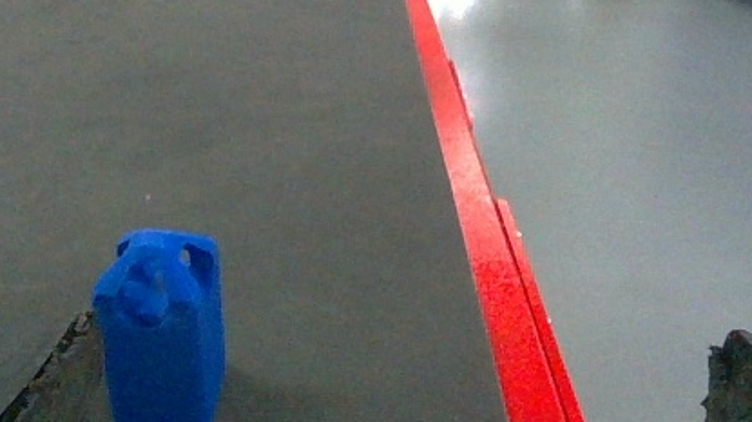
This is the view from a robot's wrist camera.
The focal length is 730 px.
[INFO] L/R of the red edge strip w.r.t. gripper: Right
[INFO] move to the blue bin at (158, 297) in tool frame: Left: 0.081 metres, down: 0.135 metres, forward: 0.153 metres
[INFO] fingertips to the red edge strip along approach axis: 0.214 metres
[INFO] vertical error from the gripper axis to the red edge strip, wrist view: Down: 0.222 metres
